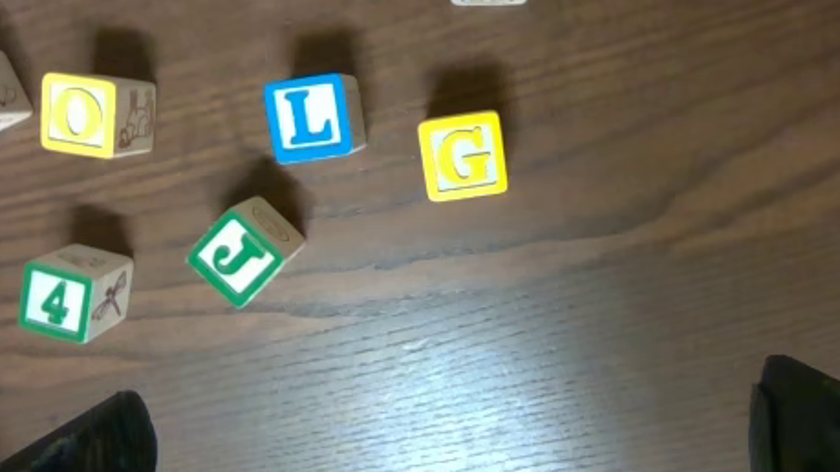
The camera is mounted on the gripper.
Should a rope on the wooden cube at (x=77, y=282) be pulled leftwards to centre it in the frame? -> no
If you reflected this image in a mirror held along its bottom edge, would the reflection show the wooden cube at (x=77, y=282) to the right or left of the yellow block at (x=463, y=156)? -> left
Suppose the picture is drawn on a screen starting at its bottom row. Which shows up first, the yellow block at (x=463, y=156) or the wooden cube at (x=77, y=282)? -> the wooden cube
